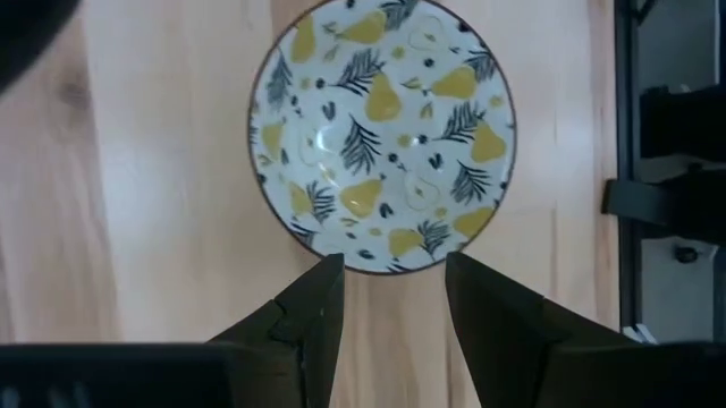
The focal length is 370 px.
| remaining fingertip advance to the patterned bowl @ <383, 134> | 11 cm |
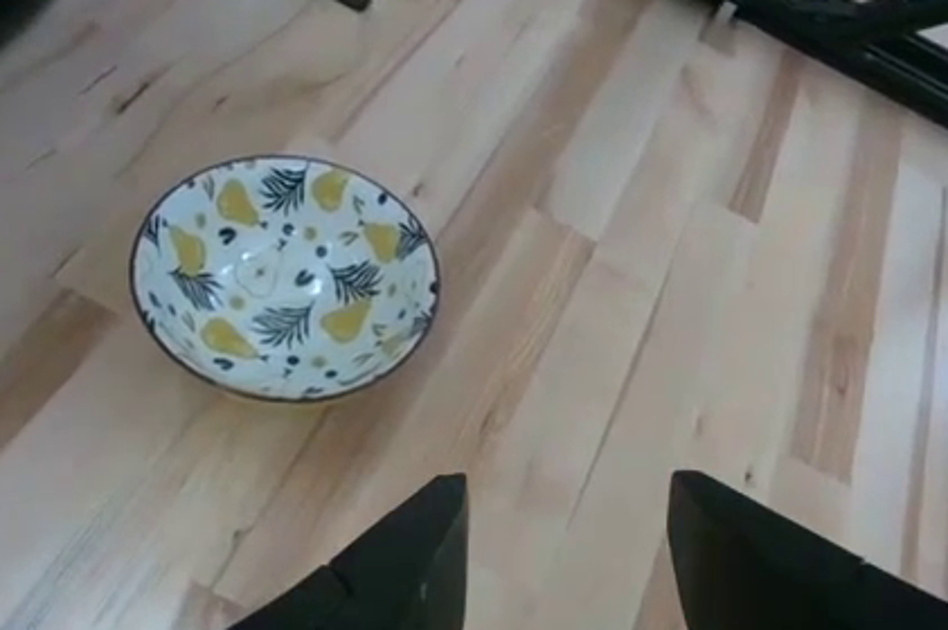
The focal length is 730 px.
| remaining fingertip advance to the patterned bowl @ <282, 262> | 24 cm |
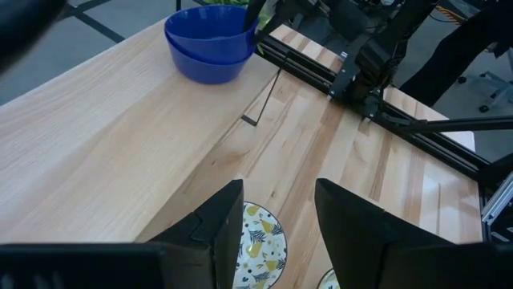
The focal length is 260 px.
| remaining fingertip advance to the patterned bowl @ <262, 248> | 21 cm |
